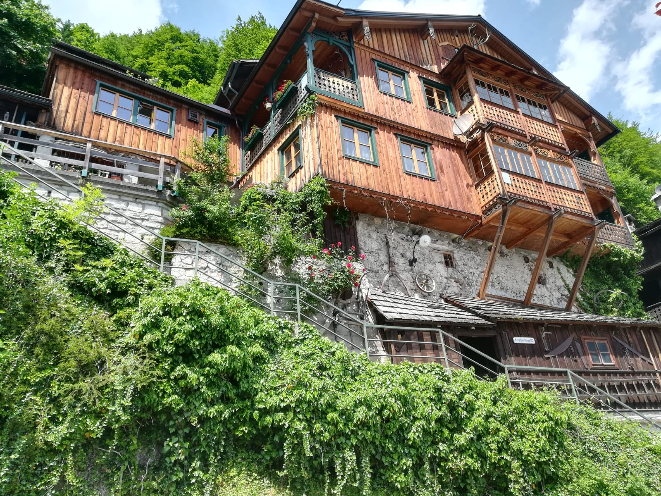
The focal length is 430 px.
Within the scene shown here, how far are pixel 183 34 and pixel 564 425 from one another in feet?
103

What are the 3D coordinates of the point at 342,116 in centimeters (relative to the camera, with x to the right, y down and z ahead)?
(39, -422, 1392)

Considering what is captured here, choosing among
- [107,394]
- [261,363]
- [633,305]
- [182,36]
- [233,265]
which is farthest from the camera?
[182,36]

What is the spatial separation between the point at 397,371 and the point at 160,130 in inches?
510

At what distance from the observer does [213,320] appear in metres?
6.87

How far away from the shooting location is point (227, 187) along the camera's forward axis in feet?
43.0

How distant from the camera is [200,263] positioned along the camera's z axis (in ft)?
33.0

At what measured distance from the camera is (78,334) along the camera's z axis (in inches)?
248

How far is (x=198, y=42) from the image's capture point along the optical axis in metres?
30.2

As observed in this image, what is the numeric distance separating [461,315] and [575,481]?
15.3 ft

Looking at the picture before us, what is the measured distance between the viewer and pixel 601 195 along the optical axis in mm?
20844

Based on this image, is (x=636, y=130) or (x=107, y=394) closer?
(x=107, y=394)

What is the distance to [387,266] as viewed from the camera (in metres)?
13.0

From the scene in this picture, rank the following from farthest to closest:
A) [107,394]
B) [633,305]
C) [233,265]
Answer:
[633,305] > [233,265] > [107,394]

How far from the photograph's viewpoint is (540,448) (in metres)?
7.85

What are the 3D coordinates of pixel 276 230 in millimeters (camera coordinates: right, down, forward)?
(-1354, -438, 10797)

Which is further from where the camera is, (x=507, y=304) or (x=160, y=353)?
(x=507, y=304)

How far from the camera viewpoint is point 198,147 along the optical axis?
14.3 m

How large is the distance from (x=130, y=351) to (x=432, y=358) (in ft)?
21.1

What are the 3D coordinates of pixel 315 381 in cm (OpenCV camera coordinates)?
(-24, 214, 695)

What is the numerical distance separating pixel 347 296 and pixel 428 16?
12995 millimetres

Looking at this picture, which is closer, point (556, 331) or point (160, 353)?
point (160, 353)

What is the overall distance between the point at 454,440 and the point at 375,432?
155 cm
